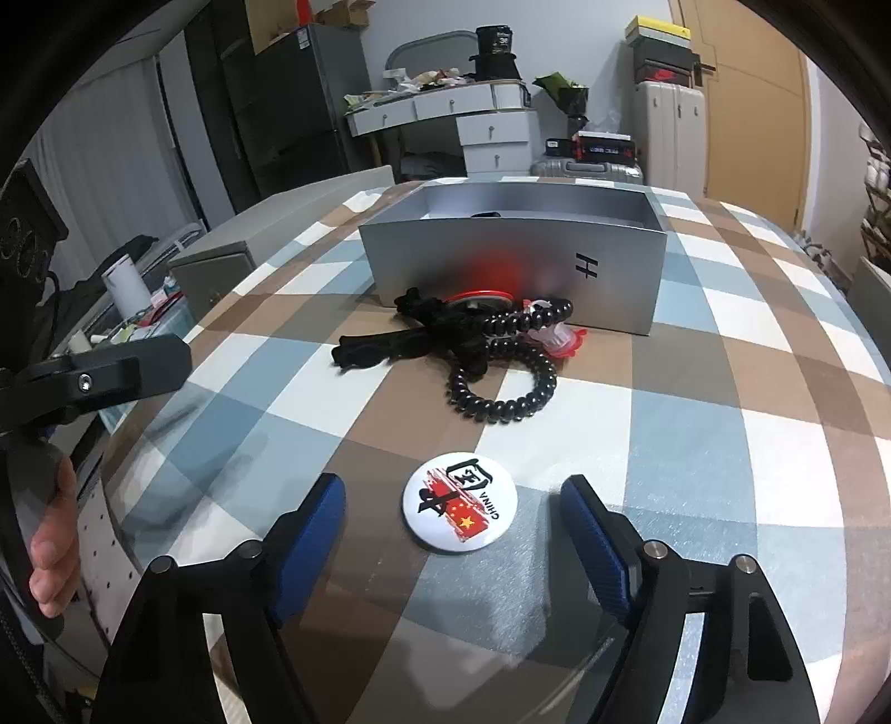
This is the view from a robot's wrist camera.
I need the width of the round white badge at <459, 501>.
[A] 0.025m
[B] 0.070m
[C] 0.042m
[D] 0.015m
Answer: C
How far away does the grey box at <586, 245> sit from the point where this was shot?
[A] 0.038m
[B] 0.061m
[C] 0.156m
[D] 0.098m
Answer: C
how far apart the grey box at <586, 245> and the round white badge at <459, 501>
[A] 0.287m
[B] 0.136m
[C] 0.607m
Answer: B
